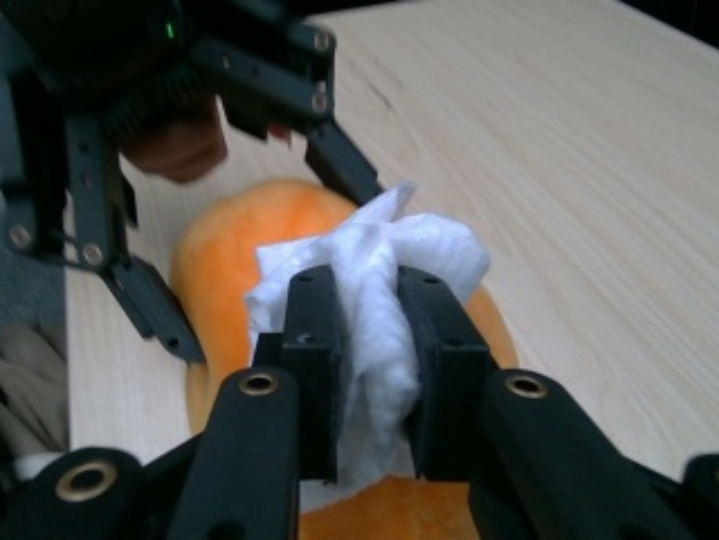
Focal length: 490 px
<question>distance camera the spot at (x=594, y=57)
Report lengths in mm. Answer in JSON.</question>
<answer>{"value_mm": 483}</answer>
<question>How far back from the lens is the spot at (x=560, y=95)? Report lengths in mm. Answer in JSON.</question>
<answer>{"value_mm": 433}</answer>
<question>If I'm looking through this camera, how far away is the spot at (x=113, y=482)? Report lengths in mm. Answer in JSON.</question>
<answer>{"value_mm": 52}</answer>
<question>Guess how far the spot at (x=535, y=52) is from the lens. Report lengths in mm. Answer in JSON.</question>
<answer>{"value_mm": 486}</answer>
